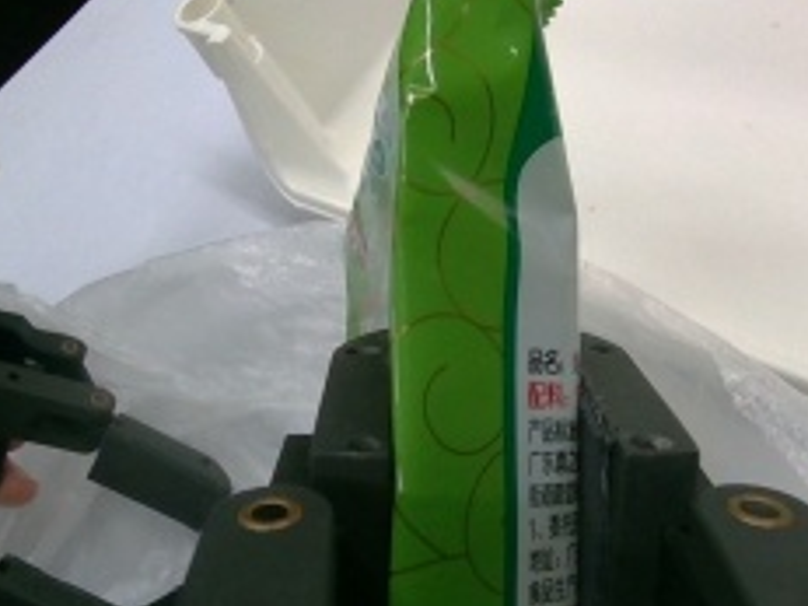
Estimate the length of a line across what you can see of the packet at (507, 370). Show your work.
Actual size ≈ 1.9 cm
Edges: (392, 369), (574, 371)
Apparent size = √((574 - 392)² + (371 - 369)²) = 182 px
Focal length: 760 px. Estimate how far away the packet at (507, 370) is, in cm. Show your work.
Depth = focal length · actual size / apparent size = 760 · 1.9 / 182 = 7.9 cm
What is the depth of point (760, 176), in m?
0.245
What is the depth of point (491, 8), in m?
0.076
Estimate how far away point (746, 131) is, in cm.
25.6
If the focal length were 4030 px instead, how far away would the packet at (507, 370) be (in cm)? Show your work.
Depth = focal length · actual size / apparent size = 4030 · 1.9 / 182 = 42.1 cm
